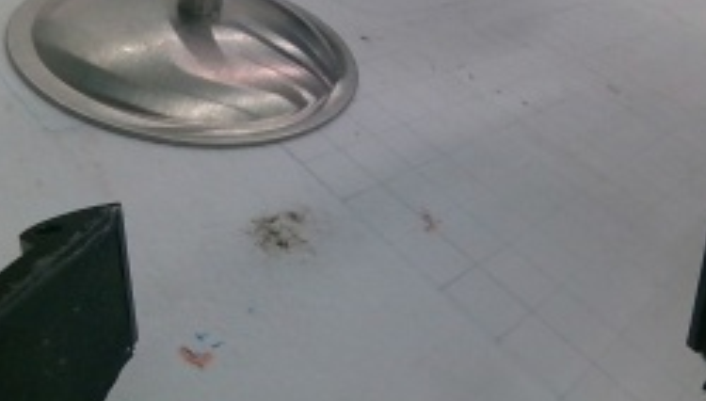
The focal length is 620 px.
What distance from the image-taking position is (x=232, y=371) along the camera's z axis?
0.159 metres

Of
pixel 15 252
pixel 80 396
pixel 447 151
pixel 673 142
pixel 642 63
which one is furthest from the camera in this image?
pixel 642 63

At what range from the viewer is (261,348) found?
16.7 cm

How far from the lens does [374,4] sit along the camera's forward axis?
0.360 metres

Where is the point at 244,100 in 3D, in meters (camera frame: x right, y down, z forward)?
(-0.045, -0.041, 0.251)

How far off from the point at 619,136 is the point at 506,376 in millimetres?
179

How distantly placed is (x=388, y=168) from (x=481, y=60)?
0.420ft

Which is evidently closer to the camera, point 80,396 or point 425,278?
point 80,396

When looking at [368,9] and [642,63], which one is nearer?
[368,9]

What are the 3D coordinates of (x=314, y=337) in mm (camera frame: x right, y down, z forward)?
(-11, 39, 174)

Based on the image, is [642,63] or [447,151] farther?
[642,63]

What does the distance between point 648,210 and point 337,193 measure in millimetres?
140

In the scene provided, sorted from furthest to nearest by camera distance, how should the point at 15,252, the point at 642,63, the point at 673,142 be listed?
the point at 642,63 > the point at 673,142 > the point at 15,252

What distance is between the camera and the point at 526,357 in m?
0.187

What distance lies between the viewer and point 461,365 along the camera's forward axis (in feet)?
0.586

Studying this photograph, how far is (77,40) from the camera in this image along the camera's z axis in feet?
0.828

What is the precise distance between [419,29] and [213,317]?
0.764ft

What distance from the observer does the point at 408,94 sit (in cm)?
29.0

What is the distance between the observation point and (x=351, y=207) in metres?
0.219

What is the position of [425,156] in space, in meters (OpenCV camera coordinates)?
(0.030, -0.018, 0.254)

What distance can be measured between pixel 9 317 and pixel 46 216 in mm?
133

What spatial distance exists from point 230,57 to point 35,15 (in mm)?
83

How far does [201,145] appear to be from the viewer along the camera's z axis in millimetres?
225
